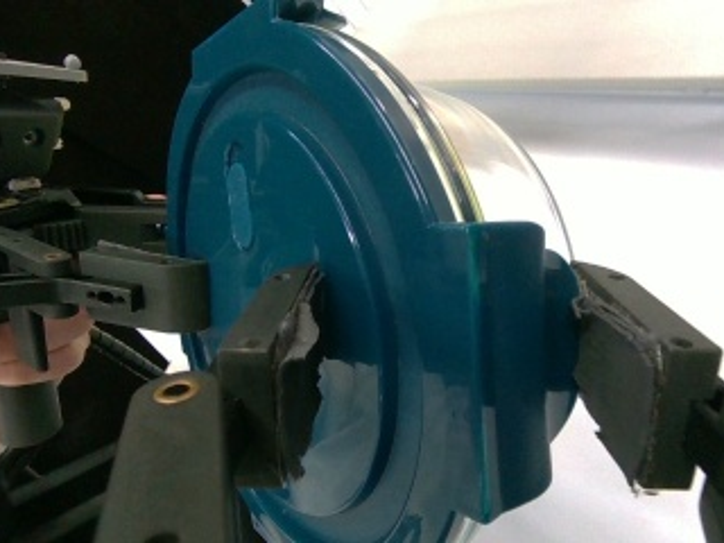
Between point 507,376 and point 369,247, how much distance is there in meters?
0.032

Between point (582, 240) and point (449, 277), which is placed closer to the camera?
point (449, 277)

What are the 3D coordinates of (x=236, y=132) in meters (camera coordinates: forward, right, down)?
(0.131, -0.032, -0.036)

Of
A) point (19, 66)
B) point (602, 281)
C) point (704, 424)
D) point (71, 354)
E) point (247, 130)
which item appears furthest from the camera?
point (71, 354)

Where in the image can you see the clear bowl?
[489, 159]

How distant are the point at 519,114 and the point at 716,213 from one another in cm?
14.6

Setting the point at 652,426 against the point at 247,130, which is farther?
the point at 247,130

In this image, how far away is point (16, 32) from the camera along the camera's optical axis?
3.486 feet

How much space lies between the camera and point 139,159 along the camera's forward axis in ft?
4.119

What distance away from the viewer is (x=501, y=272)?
7.0cm

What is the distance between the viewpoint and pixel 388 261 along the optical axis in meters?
0.083

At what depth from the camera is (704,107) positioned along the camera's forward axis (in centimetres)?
24.6

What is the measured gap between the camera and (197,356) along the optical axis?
18.5 centimetres

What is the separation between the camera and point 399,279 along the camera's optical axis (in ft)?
0.268

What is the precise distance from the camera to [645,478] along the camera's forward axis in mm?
67

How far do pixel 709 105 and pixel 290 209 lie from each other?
0.837ft

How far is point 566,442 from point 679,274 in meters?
0.096

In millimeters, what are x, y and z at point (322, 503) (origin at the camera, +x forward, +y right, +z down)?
(118, -9, 55)
